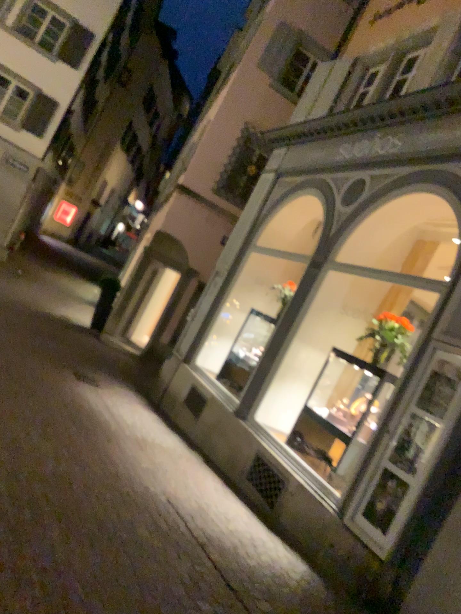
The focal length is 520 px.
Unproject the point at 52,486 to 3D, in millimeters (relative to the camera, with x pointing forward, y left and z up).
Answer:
(3328, 1140, -1202)

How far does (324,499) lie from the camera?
171 inches

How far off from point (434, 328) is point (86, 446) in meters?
3.07

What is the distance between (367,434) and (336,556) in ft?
3.55

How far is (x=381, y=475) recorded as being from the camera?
13.0ft

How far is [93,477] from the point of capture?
3.82 m

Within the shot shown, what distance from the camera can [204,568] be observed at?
3180mm

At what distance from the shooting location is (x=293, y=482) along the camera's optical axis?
15.5 feet

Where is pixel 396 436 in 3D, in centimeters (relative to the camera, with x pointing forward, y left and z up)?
(396, -128, -105)

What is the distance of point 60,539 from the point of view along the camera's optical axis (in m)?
2.70

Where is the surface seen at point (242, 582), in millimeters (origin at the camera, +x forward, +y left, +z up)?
(3203, -78, -1752)

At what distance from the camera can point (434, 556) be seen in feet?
11.2

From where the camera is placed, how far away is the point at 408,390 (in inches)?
160

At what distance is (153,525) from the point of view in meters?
3.47
